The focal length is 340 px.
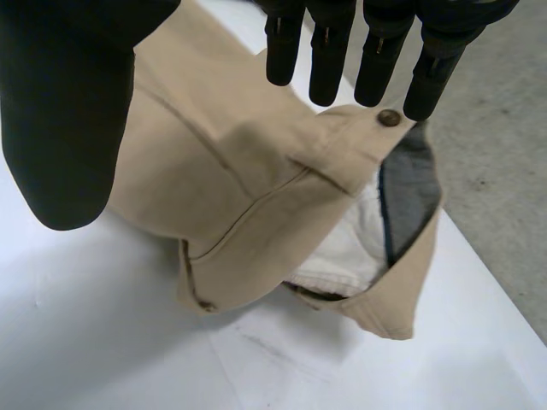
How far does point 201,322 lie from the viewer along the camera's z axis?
0.22m
